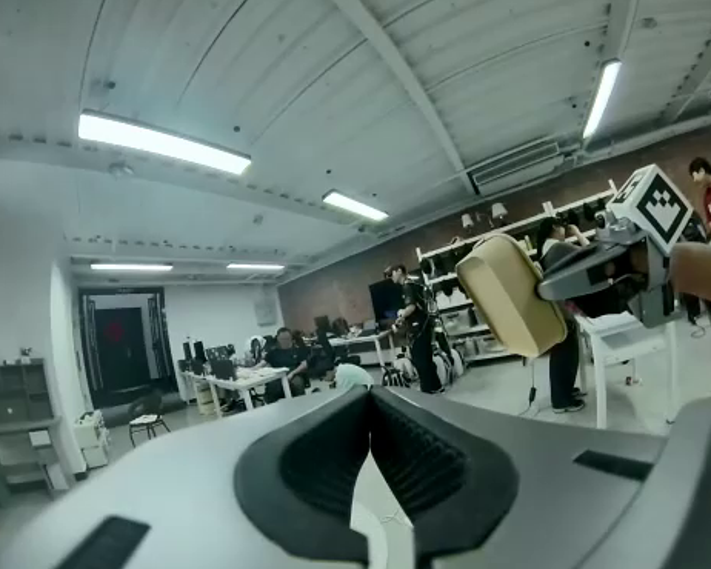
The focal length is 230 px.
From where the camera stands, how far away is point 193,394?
4.50 m

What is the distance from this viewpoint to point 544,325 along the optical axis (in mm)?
248

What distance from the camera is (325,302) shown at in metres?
5.63

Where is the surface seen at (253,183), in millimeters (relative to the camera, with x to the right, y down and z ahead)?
(-1231, -1187, 2507)

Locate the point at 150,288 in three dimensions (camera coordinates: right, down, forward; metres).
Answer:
(-4.862, 0.162, 4.535)

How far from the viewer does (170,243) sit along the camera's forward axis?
3.33 metres

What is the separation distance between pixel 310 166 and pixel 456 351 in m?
3.19

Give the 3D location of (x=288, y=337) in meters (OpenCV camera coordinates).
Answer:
(-0.974, 0.779, 3.309)

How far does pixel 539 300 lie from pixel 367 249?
4820 millimetres

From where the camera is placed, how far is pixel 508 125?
2.16 metres

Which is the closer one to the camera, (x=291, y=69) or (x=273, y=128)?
(x=291, y=69)

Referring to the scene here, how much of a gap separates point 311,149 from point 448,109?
1.48m

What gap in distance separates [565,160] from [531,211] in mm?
1012

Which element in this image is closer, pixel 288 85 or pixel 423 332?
pixel 288 85

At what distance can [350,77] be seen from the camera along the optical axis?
1.42 m

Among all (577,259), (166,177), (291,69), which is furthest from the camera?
(166,177)

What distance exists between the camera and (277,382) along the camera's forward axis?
2876mm

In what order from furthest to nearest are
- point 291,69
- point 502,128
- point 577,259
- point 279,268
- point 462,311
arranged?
point 279,268 > point 462,311 > point 502,128 > point 291,69 > point 577,259

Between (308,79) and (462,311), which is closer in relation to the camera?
(308,79)

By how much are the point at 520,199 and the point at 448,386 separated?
10.656 ft

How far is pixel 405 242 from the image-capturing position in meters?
4.53

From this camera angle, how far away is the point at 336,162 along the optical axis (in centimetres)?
248.3

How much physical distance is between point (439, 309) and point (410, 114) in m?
2.84
